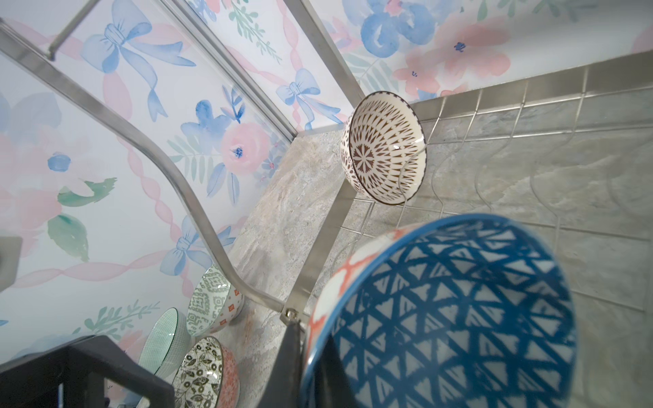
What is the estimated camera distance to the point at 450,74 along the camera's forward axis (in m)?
0.333

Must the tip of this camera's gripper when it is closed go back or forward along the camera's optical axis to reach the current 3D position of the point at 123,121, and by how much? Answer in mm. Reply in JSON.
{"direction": "forward", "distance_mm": 58}

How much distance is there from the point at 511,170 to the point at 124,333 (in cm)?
71.9

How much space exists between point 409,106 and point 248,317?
37.5cm

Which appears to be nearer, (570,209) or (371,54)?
(570,209)

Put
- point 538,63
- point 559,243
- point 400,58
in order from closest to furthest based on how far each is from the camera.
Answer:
point 559,243, point 538,63, point 400,58

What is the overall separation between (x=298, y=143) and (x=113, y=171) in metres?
0.394

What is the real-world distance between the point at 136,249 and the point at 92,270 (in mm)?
76

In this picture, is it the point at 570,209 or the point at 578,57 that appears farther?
the point at 578,57

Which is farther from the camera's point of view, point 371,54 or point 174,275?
point 174,275

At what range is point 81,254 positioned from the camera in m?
0.430

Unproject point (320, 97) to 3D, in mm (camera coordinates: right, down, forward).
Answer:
(25, -224, 510)

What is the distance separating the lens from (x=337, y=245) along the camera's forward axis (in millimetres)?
337

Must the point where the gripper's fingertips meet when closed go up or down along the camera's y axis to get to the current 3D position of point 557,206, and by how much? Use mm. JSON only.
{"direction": "up", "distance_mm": 49}

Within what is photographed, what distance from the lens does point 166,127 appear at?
19.75 inches

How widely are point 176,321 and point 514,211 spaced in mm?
543

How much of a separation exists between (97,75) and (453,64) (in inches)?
23.81

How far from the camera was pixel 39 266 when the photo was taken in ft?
1.301

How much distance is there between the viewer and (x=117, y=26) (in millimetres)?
435

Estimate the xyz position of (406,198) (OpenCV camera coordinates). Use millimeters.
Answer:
(107, -5, 250)

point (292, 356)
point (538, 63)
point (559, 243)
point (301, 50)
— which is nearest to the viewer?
point (292, 356)

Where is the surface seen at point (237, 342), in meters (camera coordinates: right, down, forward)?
(-0.113, 0.208, 0.366)

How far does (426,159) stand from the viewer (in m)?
0.270

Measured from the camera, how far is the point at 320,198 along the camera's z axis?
1.381 ft

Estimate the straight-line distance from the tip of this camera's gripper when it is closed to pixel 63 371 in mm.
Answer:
172

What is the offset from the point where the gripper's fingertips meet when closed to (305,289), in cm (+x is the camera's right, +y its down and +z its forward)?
(-0.3, 4.2, 16.7)

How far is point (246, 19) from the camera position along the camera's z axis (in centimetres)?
44.0
